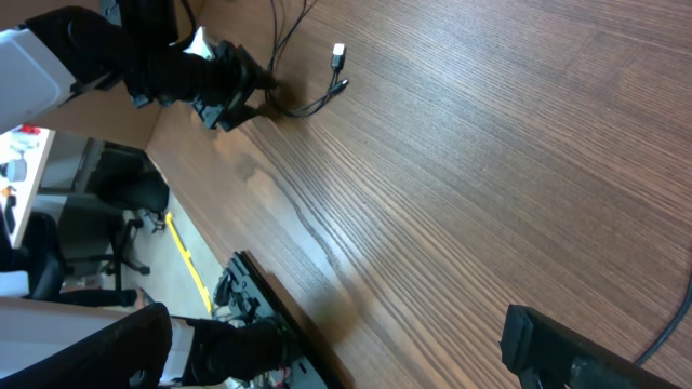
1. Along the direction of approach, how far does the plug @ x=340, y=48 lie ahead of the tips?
42.9 cm
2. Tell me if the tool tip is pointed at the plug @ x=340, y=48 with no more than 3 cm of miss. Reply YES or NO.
NO
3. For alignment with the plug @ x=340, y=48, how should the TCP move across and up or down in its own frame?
left by 0.6 cm / up by 5.5 cm
